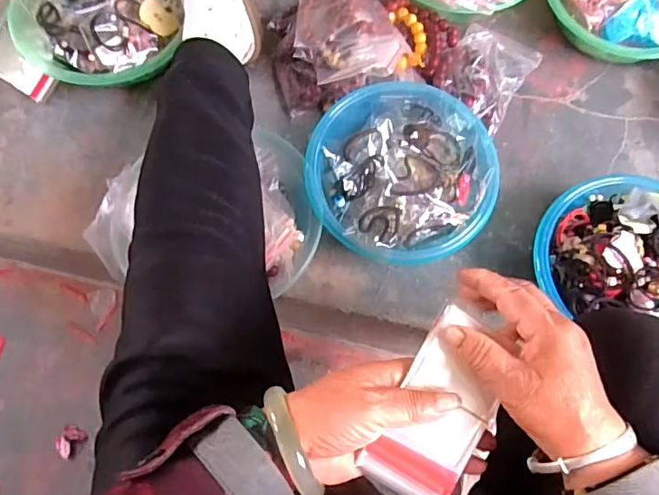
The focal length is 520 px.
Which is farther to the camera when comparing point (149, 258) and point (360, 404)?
point (149, 258)

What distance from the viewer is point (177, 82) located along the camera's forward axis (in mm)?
587

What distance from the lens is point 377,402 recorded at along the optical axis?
1.038 ft

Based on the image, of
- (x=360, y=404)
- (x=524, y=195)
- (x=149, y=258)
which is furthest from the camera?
(x=524, y=195)

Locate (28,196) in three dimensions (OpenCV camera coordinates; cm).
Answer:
(-39.3, -6.7, 69.8)

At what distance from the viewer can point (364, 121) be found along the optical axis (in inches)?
25.54

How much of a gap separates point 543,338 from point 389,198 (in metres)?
0.31

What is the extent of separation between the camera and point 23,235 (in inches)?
27.21

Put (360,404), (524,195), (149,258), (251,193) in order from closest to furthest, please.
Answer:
(360,404) < (149,258) < (251,193) < (524,195)

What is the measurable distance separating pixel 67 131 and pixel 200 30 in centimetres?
25.2

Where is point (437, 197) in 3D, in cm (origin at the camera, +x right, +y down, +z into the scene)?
(12.6, -5.8, 59.2)

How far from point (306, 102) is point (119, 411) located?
0.46 metres

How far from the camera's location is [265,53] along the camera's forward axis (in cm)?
74.6

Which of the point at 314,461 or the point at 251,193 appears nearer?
the point at 314,461

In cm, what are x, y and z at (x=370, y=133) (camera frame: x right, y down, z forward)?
(5.1, -13.8, 62.5)

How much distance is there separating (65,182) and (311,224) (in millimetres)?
352

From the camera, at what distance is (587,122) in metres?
0.71

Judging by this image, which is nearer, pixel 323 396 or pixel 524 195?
pixel 323 396

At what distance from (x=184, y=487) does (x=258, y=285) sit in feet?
0.75

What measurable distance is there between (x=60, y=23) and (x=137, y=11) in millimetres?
96

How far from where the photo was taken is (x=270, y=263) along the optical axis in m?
0.56

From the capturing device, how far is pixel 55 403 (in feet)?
2.52

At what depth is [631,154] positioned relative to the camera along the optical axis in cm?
68.8
